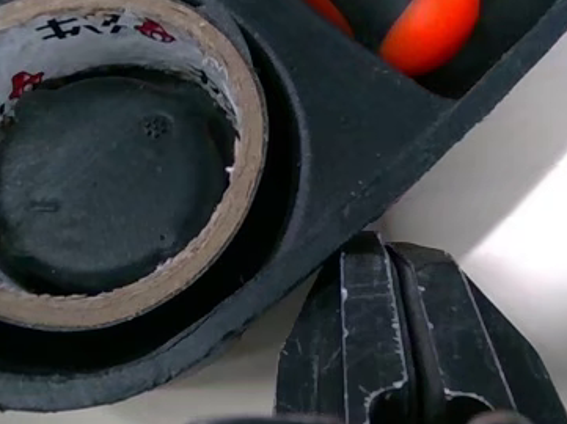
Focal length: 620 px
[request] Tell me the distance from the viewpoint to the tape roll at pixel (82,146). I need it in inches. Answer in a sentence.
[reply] In camera coordinates, the tape roll at pixel (82,146) has a depth of 4.5 inches.
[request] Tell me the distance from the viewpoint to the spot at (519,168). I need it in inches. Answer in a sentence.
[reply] In camera coordinates, the spot at (519,168) has a depth of 4.3 inches.
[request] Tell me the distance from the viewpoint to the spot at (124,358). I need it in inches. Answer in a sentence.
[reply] In camera coordinates, the spot at (124,358) has a depth of 3.4 inches.
